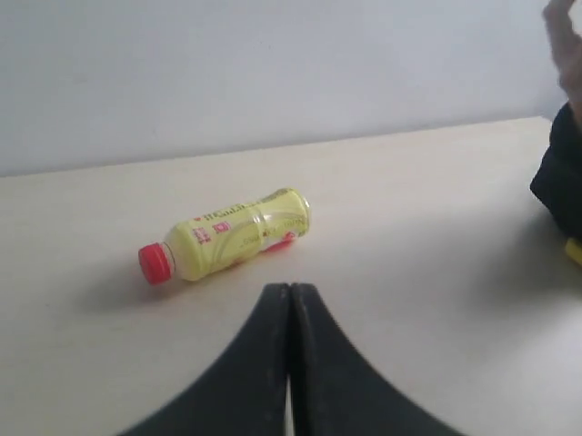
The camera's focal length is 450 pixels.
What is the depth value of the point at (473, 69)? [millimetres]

820 mm.

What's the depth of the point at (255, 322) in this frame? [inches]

3.7 in.

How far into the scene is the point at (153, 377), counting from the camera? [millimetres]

404 mm.

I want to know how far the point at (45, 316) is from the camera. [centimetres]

43.9 cm.

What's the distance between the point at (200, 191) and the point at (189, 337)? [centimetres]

23.5 cm.

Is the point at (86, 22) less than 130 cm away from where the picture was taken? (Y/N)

Y.

